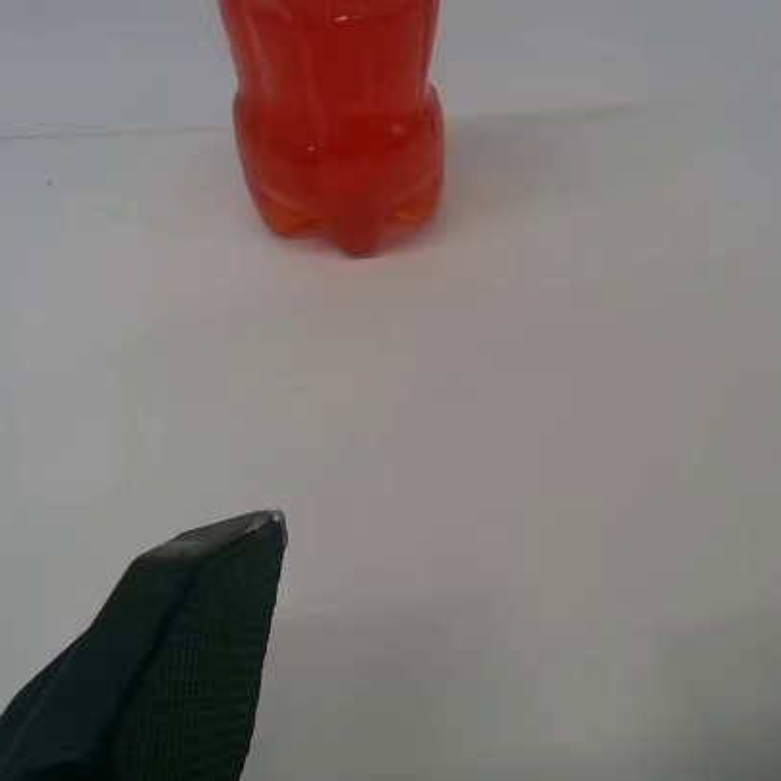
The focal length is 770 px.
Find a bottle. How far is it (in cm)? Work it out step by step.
Position in the image: (337, 115)
Edges: (234, 127), (441, 127)
Apparent span = 441 − 234 = 207 px
Physical span ≈ 5.6 cm
Depth = focal length × physical span ÷ apparent span = 770 × 5.6 ÷ 207 = 20.8 cm
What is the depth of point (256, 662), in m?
0.089
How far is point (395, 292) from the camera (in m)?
0.207
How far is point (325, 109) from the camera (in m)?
0.190
